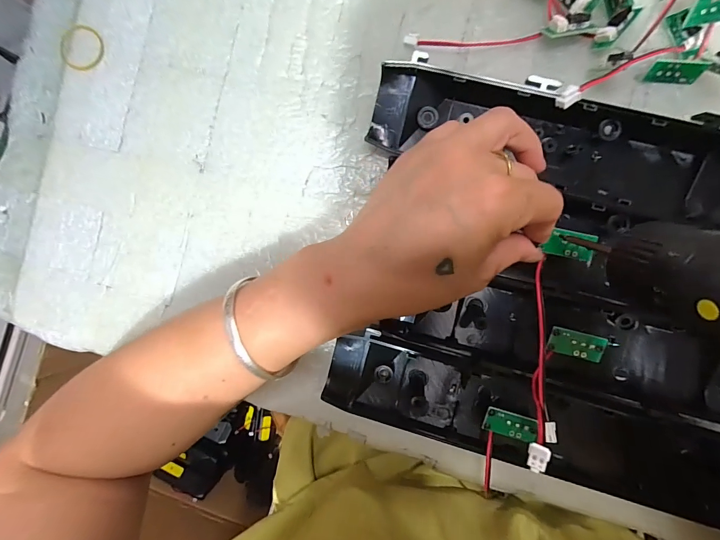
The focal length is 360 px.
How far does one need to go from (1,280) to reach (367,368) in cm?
27.9

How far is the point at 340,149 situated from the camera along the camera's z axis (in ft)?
0.784

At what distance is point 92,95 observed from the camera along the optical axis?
0.253 metres

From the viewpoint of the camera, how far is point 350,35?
23.8cm

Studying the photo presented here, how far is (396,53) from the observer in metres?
0.235

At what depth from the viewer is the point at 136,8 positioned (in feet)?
0.822

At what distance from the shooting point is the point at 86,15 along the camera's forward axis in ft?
0.827

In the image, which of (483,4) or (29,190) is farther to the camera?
(29,190)

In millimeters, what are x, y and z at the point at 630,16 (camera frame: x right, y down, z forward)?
(160, -150, 212)

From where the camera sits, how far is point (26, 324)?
26.4 centimetres

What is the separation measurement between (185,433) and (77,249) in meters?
0.165

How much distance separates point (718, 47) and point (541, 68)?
0.097 meters

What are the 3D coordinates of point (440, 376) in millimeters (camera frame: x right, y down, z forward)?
(52, 69, 231)

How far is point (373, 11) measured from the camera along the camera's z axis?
236 millimetres

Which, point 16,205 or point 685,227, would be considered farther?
point 16,205

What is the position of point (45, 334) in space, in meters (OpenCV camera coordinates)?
(-0.228, 0.047, 0.260)

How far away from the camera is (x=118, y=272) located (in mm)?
255

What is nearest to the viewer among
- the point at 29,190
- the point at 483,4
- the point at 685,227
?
the point at 685,227

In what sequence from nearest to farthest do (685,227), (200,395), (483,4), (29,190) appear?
(200,395)
(685,227)
(483,4)
(29,190)

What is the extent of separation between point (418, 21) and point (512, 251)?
0.541 feet

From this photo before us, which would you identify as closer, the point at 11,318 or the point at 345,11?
the point at 345,11

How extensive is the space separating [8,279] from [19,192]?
66 millimetres
